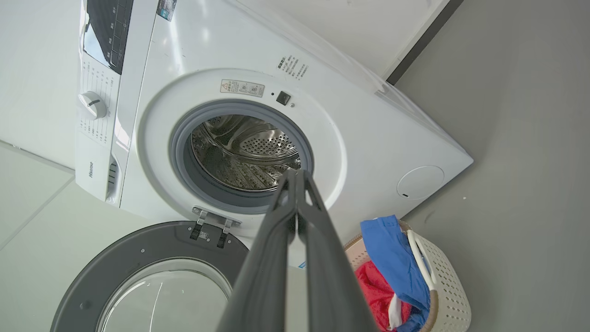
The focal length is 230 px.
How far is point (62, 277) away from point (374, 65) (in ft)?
5.42

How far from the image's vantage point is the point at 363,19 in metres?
0.86

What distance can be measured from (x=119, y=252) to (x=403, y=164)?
68.8 centimetres

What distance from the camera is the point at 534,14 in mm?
539

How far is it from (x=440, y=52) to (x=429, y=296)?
0.82 meters

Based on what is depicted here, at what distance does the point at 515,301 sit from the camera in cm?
37.7

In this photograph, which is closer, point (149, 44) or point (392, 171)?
point (149, 44)

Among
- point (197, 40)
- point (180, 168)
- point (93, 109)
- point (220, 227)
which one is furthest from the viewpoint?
point (220, 227)

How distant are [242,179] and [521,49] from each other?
928 mm

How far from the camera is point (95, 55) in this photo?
0.40 meters

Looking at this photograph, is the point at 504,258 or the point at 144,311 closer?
the point at 504,258

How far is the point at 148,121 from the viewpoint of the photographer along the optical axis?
47.4 centimetres

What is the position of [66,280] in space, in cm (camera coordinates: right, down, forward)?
(-99.4, 51.5, 95.2)

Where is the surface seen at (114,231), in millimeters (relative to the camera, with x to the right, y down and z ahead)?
(-955, 363, 1195)

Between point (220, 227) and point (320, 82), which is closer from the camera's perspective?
point (320, 82)

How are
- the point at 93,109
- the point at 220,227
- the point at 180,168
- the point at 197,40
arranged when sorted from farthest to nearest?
1. the point at 220,227
2. the point at 180,168
3. the point at 93,109
4. the point at 197,40

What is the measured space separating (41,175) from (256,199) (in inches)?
54.98

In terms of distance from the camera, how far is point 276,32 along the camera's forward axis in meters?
0.36

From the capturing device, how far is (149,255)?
54.2 centimetres

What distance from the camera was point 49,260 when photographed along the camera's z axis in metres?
0.97

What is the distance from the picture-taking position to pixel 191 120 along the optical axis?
0.47 meters

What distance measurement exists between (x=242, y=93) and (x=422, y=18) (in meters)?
0.83

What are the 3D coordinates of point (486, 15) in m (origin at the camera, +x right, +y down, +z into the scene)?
(0.607, -0.466, 0.682)
